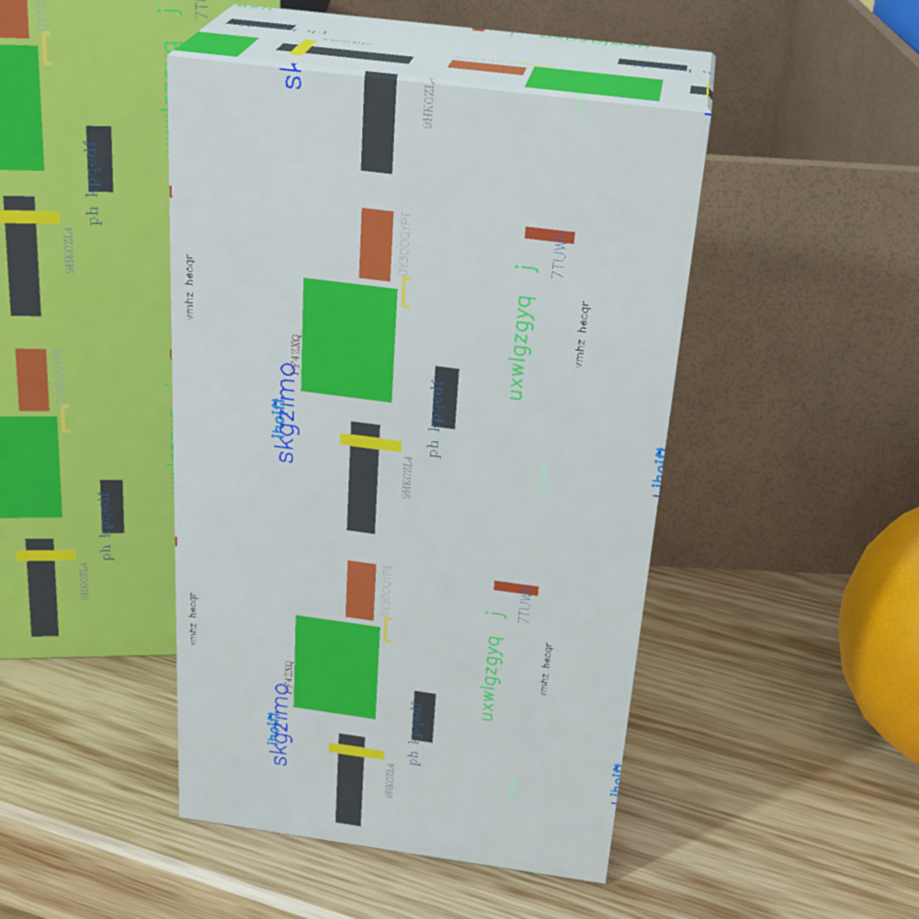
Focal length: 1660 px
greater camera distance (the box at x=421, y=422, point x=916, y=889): Point x=916, y=889.
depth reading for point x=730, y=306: 0.44 m.
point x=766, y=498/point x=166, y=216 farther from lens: Point x=766, y=498.
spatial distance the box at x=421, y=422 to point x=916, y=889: 0.15 m.
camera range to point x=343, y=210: 0.29 m.
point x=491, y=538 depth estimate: 0.32 m.
